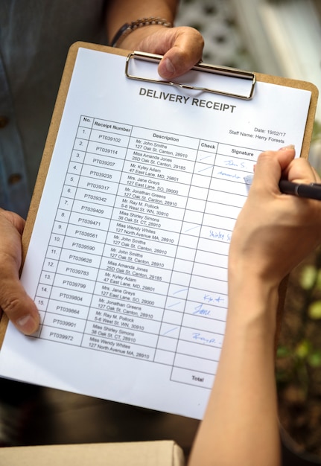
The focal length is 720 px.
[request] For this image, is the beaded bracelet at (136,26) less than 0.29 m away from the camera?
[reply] No
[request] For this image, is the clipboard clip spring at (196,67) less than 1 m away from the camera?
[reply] Yes
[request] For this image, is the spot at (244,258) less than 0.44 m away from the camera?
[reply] No
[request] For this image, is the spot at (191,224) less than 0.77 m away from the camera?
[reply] Yes
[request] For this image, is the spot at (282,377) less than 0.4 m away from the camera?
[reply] No
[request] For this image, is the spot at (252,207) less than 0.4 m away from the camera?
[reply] No
